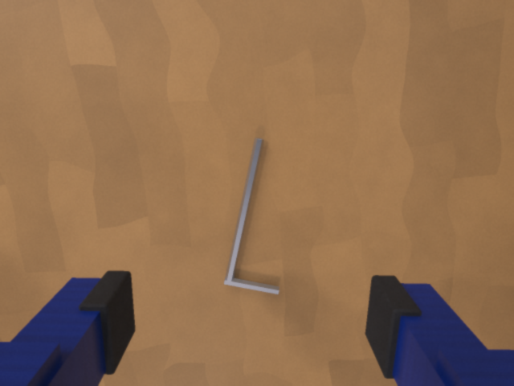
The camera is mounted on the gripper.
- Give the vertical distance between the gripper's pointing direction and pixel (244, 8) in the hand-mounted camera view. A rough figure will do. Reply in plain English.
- Looks like 8 cm up.
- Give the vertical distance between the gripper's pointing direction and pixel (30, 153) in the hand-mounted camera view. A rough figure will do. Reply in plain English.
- Looks like 3 cm up.
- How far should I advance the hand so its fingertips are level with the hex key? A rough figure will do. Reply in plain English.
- The hex key: 6 cm.
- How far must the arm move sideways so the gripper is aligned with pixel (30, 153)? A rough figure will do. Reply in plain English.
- I'd say 9 cm to the left.
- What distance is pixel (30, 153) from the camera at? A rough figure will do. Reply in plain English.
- Pixel (30, 153) sits about 15 cm away.
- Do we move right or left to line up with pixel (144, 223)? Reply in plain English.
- Hmm, left.
